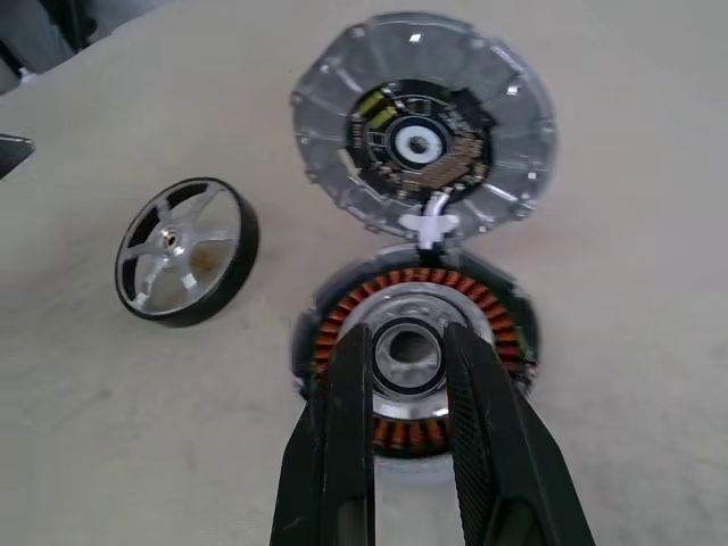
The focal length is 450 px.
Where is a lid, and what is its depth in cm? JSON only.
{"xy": [423, 120], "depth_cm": 15.2}
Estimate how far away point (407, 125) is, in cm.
15.6
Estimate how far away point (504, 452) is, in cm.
6.6
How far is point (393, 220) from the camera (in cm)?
18.8
